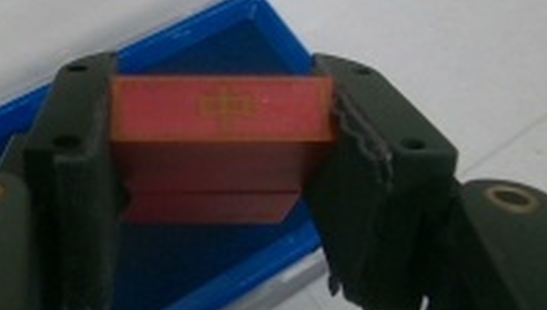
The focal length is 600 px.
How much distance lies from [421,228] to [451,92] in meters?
0.14

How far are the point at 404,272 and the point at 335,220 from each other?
0.046ft

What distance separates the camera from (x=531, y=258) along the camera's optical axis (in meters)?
0.07

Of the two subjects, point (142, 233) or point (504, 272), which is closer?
point (504, 272)

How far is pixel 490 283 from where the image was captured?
0.232 ft

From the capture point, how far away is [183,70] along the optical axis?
184mm

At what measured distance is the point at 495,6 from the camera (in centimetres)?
23.9

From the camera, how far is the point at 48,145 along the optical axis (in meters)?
0.08

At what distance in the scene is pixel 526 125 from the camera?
0.22 meters

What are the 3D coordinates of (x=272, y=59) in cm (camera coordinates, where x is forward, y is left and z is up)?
(19.2, 0.1, 3.0)

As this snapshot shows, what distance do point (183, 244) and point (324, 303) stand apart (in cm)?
4.6

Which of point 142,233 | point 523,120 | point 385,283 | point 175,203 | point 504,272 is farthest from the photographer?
point 523,120

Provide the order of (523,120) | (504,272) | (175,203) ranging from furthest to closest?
(523,120), (175,203), (504,272)

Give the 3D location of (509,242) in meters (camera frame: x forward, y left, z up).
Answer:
(0.074, -0.027, -0.010)

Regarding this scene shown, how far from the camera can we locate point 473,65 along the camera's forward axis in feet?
0.74

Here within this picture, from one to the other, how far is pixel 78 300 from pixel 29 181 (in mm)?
19

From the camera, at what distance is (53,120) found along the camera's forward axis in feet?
0.27

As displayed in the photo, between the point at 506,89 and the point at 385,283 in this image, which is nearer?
the point at 385,283

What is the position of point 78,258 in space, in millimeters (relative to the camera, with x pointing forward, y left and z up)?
(79, 27, -14)

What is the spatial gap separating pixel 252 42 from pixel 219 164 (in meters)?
0.10

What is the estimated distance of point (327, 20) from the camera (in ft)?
0.73
